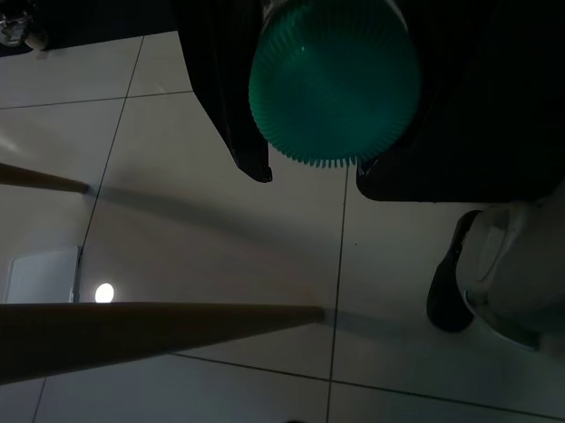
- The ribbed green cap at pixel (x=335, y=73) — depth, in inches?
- It's 2.6 inches away.
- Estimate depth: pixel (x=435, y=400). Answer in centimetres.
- Close to 52.7 centimetres.
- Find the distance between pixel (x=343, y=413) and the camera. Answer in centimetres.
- It's about 55.8 centimetres away.
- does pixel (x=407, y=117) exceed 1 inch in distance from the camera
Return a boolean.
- True
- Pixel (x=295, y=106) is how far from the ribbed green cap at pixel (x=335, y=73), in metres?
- Looks like 0.010 metres.
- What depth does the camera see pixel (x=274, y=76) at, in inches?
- I'd say 2.7 inches.
